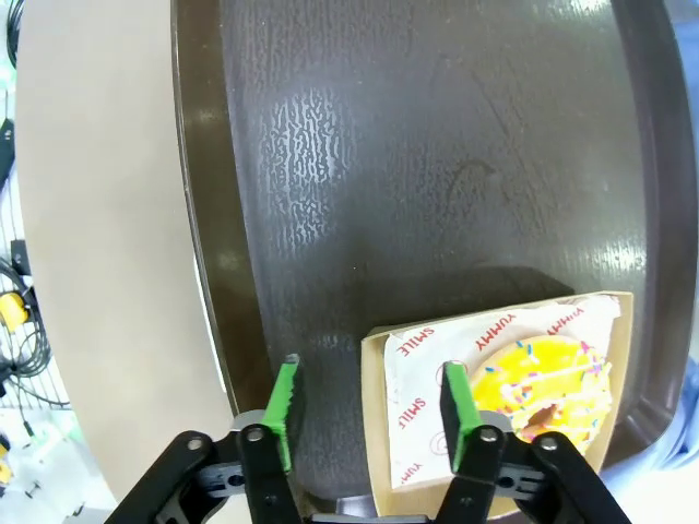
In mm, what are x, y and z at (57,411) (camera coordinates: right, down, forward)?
(-539, 256, 551)

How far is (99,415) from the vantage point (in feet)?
1.367

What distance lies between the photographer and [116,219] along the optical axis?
1.235ft

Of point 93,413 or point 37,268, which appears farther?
point 93,413

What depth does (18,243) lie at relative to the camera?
48.5cm

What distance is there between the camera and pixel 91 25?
32.6 cm

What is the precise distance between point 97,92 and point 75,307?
0.251 metres

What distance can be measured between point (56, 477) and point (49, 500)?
0.167ft

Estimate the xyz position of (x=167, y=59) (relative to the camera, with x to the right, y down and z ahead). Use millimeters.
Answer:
(-196, -227, 348)

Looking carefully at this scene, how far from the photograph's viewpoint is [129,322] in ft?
1.309

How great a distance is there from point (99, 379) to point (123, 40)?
0.402 metres

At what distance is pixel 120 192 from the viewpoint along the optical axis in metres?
0.371

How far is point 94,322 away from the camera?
0.395 m

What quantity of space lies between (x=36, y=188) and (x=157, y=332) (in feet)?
0.770

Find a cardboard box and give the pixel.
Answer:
(378,436)

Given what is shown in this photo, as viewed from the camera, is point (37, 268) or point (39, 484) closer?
point (37, 268)

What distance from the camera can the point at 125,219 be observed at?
37.8cm

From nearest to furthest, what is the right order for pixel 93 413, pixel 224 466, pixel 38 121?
1. pixel 224 466
2. pixel 38 121
3. pixel 93 413
